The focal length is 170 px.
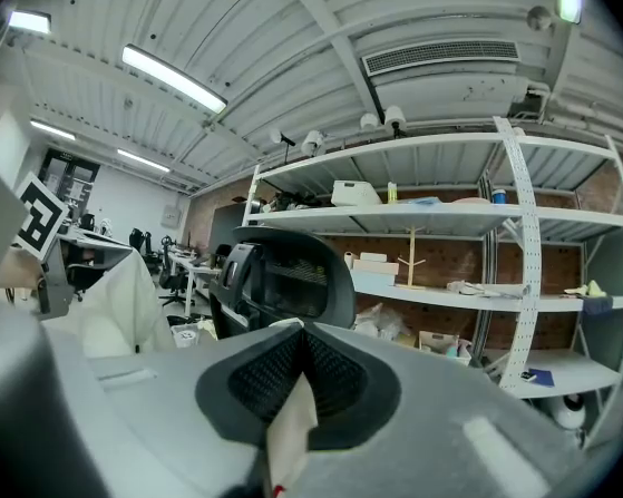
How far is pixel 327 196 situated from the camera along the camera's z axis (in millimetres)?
1750

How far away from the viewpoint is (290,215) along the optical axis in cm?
119.1

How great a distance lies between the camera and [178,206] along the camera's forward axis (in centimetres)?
410.3

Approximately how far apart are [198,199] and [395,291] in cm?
506.1

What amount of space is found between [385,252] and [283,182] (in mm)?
1170

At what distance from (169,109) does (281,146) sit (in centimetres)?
170.3

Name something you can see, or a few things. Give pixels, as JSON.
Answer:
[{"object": "chair", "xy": [288, 277]}]

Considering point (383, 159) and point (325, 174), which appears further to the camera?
point (325, 174)

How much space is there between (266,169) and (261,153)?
1.302 ft

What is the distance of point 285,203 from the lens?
55.41 inches

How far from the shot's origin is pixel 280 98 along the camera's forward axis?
1.506 meters

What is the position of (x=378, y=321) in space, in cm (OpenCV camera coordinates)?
(37.3, 40.5, 87.1)

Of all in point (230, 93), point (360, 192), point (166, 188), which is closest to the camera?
point (360, 192)

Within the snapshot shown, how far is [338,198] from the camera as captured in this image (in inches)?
39.85

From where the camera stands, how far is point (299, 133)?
2.088m

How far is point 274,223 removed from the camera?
1.552m

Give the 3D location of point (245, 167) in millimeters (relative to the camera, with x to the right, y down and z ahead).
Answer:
(-1160, -1440, 2663)

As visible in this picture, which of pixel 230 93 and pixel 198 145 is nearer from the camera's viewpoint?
pixel 230 93
